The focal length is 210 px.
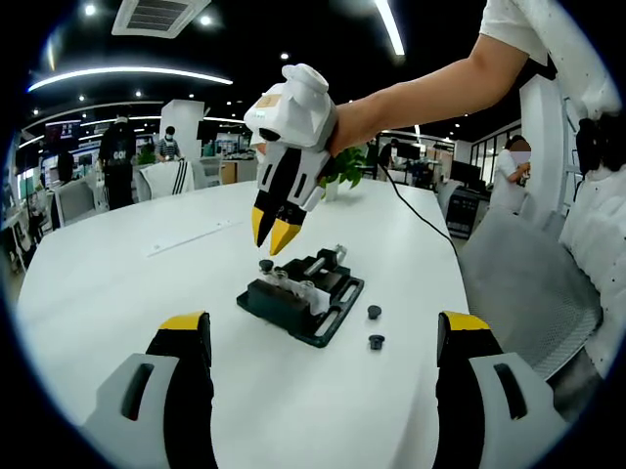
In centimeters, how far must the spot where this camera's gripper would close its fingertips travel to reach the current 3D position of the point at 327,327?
14.7

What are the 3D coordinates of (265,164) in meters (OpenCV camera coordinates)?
(-0.065, -0.079, 0.238)

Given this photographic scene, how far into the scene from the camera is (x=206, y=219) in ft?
1.98

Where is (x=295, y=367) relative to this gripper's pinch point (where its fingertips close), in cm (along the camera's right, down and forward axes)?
(-2.9, 9.1, 7.1)

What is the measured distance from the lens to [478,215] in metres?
2.26

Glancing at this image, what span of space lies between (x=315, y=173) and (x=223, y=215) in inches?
21.65

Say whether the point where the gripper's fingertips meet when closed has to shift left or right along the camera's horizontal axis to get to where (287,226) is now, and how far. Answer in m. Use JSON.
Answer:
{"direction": "left", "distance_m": 0.040}

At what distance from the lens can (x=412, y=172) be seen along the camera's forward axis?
374.7 cm

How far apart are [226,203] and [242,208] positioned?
0.354ft

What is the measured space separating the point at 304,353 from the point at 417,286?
25.2cm

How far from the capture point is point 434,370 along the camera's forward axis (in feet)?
0.58

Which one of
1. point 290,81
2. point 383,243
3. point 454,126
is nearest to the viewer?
point 290,81

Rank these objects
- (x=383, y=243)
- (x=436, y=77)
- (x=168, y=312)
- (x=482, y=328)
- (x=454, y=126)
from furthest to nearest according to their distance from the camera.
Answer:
(x=454, y=126) > (x=383, y=243) > (x=168, y=312) > (x=436, y=77) > (x=482, y=328)

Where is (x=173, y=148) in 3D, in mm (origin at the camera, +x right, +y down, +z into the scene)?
(-2625, -1472, 2846)

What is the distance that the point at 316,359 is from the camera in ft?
0.66

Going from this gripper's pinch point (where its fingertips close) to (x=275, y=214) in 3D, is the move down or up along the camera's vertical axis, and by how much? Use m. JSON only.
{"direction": "up", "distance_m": 0.077}

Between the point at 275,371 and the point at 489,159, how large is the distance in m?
6.44

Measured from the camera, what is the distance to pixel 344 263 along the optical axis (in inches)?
16.49

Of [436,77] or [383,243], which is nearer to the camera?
[436,77]

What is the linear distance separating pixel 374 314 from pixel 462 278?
25.6 centimetres

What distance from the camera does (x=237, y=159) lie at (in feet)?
14.58

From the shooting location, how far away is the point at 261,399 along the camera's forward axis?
0.14 meters

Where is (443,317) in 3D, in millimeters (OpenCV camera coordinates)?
(69, 48, 92)

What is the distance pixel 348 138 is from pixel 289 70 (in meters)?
0.10

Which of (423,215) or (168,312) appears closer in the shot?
(168,312)

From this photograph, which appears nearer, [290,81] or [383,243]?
[290,81]

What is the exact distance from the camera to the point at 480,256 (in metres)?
0.34
